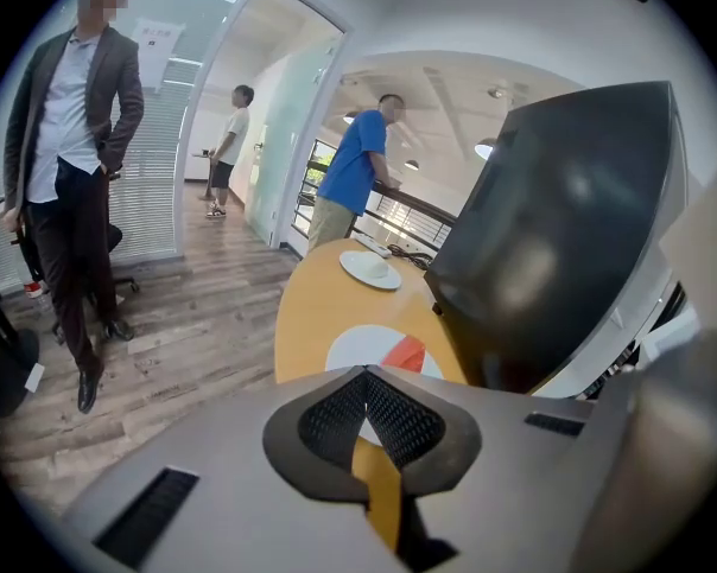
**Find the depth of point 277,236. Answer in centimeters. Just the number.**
178.0

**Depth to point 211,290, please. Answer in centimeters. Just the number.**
105.0

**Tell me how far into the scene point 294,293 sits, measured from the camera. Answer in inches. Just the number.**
10.1

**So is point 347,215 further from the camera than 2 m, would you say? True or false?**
False.

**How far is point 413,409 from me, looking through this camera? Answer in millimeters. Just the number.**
68

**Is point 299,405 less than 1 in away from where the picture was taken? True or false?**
False.

